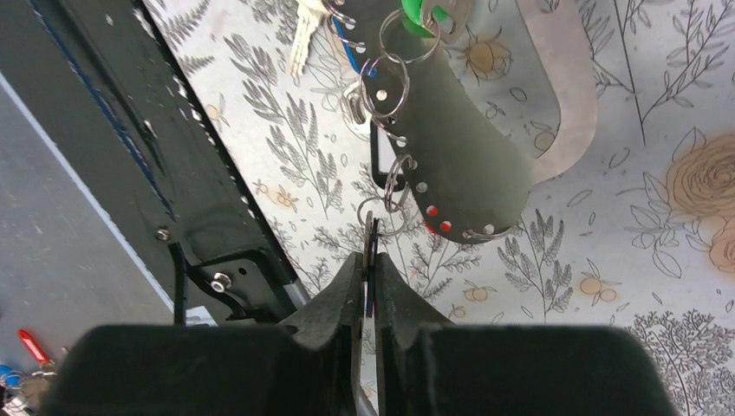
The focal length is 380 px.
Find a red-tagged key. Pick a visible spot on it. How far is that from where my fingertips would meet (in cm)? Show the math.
Where the fingertips would meet: at (369, 258), depth ≈ 14.9 cm
Red-tagged key: at (31, 344), depth ≈ 40.3 cm
Forward = object depth - fingertip depth = 40.3 - 14.9 = 25.4 cm
Right of the fingertips ≈ -36.7 cm
Down from the fingertips ≈ 12.5 cm
Total distance = √(forward² + right² + down²) = √(25.4² + (-36.7)² + 12.5²) = 46.3 cm
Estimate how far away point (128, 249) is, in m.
0.288
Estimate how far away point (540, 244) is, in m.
0.202
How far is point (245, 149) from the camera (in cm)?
22.0
